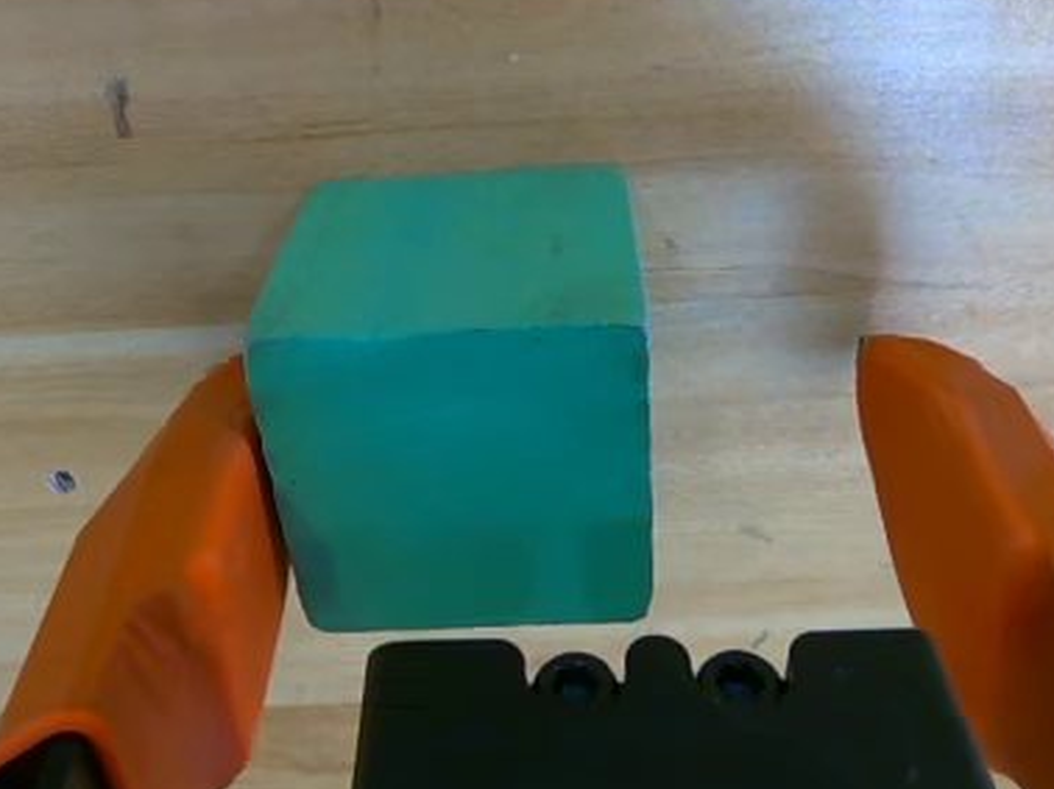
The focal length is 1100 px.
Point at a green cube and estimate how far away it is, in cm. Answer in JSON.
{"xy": [447, 344], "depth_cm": 10.8}
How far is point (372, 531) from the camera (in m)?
0.119
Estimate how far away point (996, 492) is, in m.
0.104
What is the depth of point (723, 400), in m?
0.158
